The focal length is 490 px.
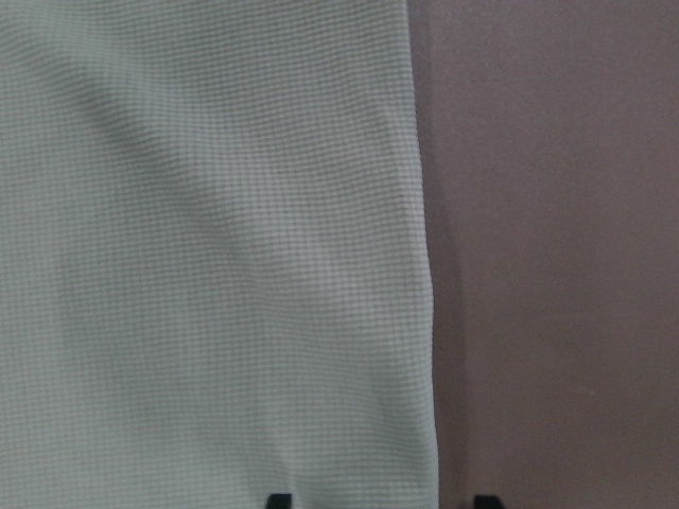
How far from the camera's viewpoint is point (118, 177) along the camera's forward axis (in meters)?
0.16

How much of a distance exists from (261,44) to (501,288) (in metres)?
0.11

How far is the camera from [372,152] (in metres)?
0.16

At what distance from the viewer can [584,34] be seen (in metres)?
0.16

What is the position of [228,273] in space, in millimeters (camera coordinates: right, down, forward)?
(-36, 6, 157)

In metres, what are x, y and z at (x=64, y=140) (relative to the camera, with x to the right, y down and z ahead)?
(-0.091, -0.037, 0.161)

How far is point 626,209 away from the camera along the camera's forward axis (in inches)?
6.09

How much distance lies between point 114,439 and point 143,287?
50 millimetres

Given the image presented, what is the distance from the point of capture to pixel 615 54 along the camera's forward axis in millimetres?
156

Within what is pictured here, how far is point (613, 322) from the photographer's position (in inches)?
6.07

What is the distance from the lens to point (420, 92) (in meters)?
0.16

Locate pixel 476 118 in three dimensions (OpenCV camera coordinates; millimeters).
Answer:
(44, -43, 158)

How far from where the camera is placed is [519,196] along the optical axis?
0.513 ft

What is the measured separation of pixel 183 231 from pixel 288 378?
5.8cm

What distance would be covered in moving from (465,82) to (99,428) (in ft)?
0.53

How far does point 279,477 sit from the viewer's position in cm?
15.4

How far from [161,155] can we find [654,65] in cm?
16.0

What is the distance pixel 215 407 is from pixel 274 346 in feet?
0.09
